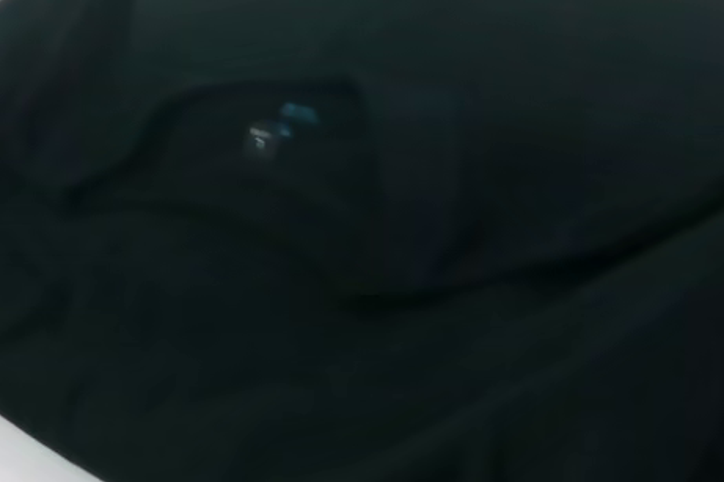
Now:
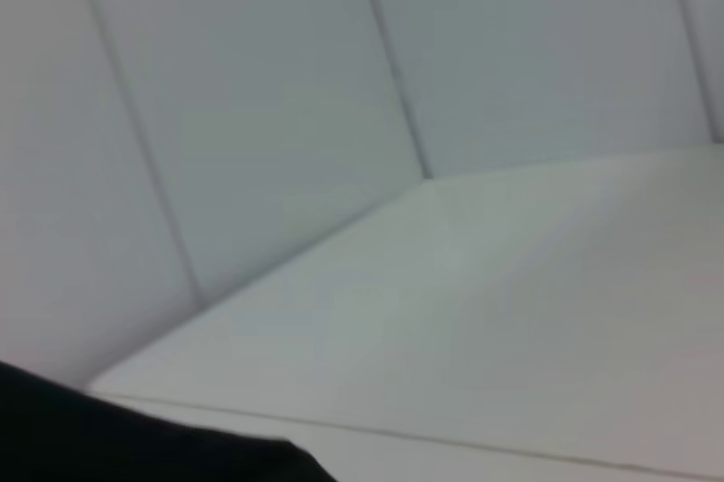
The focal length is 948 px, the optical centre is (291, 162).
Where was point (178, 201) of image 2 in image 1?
out of view
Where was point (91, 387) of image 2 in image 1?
out of view
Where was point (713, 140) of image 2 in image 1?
out of view
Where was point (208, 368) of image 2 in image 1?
out of view
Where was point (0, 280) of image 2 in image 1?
out of view
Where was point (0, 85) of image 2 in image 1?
out of view
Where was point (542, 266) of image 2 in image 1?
out of view
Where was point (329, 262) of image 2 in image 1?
out of view
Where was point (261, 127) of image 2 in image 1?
out of view
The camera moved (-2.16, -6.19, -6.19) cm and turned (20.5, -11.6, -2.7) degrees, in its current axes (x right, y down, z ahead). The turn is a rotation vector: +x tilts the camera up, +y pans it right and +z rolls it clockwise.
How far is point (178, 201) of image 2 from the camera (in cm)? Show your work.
Same point in image 1: out of view, so can't triangulate
Depth: about 106.7 cm
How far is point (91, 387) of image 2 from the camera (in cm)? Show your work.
Same point in image 1: out of view, so can't triangulate
Depth: about 93.5 cm
